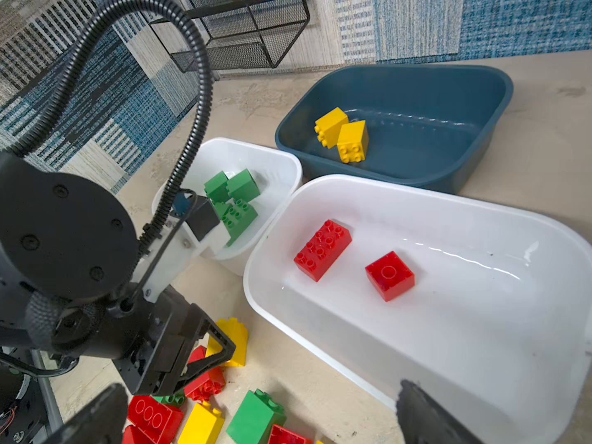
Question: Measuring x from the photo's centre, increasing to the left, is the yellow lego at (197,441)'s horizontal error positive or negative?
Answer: positive

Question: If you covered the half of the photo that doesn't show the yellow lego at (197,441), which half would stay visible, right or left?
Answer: left

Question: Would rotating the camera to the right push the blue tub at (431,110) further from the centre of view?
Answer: no

